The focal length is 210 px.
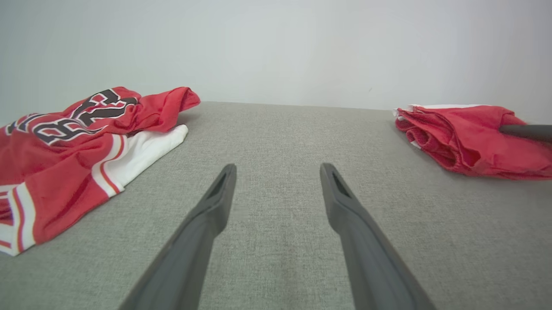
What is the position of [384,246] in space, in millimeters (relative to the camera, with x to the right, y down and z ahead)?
(32, 29, 61)

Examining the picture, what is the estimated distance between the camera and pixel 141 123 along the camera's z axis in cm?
25.4

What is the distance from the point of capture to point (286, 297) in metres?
0.141

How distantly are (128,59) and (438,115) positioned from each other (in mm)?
660

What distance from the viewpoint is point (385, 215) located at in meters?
0.194

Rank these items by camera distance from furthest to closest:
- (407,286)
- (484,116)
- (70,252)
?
(484,116) → (70,252) → (407,286)

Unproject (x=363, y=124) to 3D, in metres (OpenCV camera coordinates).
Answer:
(0.147, -0.040, 0.348)

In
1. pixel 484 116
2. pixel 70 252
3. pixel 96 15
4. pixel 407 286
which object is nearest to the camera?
pixel 407 286

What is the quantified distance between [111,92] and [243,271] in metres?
0.302

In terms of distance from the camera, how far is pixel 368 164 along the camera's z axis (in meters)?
0.248

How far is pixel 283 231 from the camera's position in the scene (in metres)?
0.177

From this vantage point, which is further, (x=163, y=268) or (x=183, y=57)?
(x=183, y=57)

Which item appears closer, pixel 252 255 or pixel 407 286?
pixel 407 286

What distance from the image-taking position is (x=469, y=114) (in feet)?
0.920

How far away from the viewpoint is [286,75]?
552 mm

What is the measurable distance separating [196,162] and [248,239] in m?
0.113

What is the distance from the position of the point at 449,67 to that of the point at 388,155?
0.486m

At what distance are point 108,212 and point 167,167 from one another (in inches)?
2.69

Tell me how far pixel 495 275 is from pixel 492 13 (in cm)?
64.9

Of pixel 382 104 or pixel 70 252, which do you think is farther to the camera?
pixel 382 104

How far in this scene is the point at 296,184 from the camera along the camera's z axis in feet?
0.715

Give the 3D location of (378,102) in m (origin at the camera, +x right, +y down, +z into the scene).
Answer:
(0.298, -0.131, 0.598)

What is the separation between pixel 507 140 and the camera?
248mm
